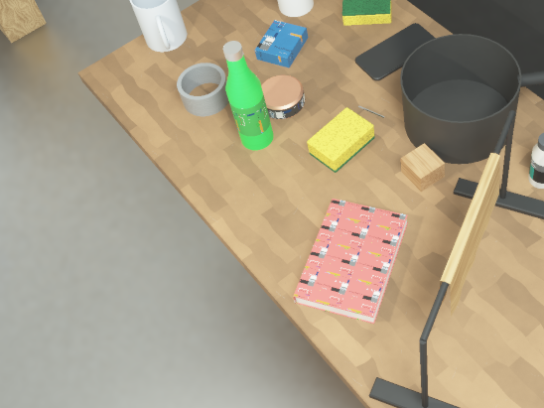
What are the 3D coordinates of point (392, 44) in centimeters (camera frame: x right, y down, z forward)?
(23.1, -30.7, 159.4)

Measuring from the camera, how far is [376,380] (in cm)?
122.0

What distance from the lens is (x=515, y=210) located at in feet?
4.42

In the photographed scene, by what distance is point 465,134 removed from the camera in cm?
135.3

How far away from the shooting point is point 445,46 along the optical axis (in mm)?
1456

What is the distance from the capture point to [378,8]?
1621 mm

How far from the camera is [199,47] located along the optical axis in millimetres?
1683

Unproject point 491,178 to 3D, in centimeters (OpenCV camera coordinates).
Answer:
(29.9, -3.5, 112.7)

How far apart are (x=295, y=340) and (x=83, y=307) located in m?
0.54

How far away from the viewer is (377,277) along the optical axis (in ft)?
4.27

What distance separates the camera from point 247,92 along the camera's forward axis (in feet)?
4.57

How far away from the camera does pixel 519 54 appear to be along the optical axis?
183.6cm

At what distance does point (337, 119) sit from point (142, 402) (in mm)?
870

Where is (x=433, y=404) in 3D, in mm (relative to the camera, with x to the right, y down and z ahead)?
(228, 284, 1187)
